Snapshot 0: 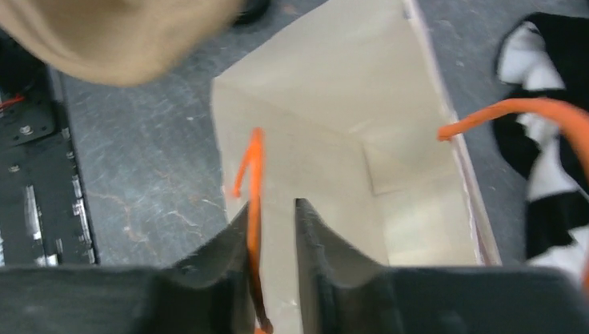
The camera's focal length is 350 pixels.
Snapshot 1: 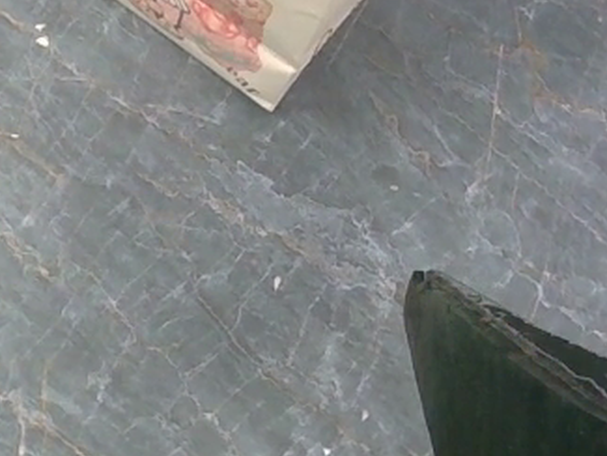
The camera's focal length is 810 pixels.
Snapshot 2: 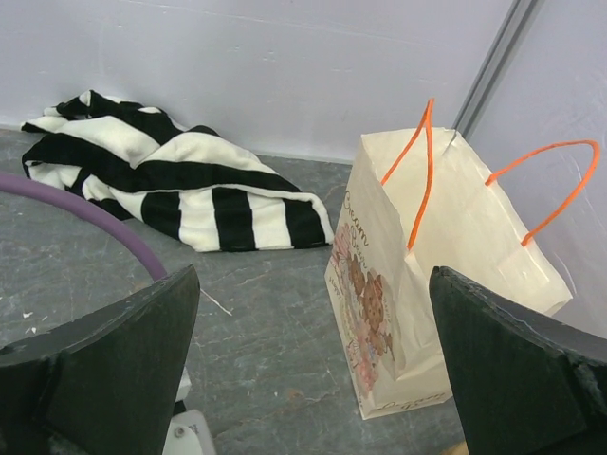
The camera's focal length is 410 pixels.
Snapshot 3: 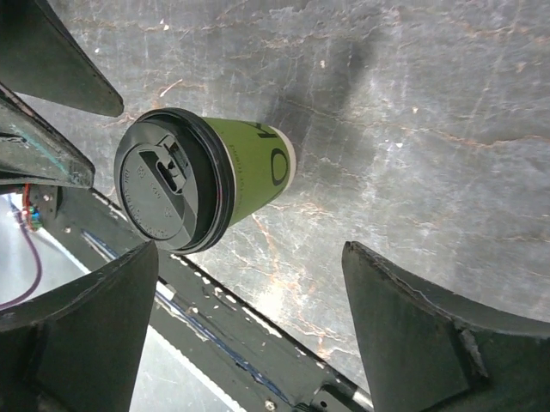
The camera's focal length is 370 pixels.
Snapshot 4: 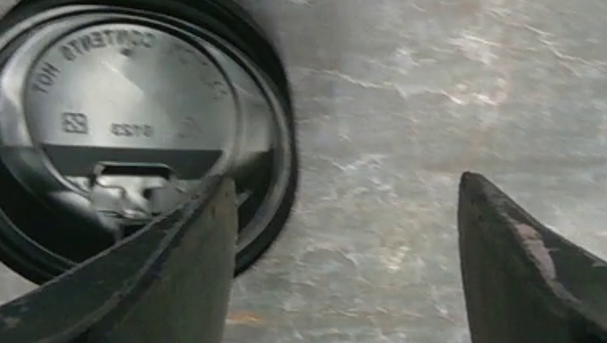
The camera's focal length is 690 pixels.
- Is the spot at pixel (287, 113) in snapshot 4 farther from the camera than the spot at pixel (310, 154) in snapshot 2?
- No.
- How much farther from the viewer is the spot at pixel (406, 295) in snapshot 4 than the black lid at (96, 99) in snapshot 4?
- 9.3 cm.
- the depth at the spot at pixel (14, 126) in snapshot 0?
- 45.2 cm.
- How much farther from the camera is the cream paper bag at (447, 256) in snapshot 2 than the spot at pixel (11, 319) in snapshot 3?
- 36.7 cm.
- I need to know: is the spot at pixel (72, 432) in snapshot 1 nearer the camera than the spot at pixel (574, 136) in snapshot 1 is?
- Yes.
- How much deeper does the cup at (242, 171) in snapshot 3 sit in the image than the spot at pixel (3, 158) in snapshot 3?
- 5.6 cm.
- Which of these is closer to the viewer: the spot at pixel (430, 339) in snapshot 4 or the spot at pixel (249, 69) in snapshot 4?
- The spot at pixel (249, 69) in snapshot 4.
